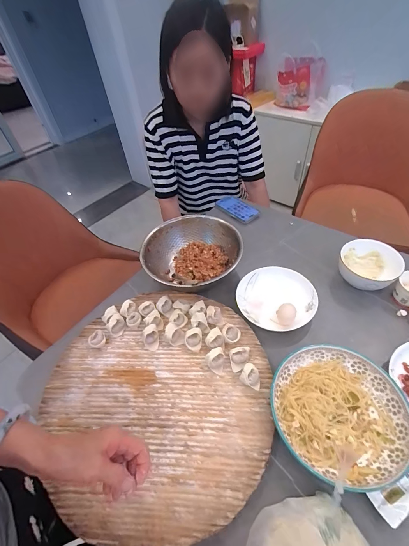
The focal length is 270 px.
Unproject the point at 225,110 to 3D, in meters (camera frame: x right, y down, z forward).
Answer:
(0.069, -0.531, 0.881)

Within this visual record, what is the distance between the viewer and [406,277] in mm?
600

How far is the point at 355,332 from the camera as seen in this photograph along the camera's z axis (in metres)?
0.592

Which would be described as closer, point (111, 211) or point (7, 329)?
point (7, 329)

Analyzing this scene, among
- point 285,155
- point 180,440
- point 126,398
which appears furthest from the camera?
point 285,155

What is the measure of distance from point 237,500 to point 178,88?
91.7 centimetres

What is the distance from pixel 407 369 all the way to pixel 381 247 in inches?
11.12

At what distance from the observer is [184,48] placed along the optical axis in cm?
63.0

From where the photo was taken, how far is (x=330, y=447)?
16.53 inches

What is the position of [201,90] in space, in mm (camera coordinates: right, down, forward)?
(-7, -523, 774)

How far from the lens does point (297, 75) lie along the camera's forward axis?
1644 millimetres

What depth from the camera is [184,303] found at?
0.602 metres

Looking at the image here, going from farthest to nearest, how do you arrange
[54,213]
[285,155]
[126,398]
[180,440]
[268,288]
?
1. [285,155]
2. [54,213]
3. [268,288]
4. [126,398]
5. [180,440]

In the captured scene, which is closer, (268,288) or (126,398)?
(126,398)

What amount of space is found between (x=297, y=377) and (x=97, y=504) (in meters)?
0.378

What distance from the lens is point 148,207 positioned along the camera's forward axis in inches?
82.69

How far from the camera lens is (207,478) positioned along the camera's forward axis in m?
0.410

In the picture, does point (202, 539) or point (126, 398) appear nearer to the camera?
point (202, 539)

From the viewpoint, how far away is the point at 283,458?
1.405ft

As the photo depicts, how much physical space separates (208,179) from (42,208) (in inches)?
24.81

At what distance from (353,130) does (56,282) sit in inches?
62.73

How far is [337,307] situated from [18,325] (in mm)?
958

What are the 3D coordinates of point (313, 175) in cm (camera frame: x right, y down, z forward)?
(55.5, -49.7, 137.2)
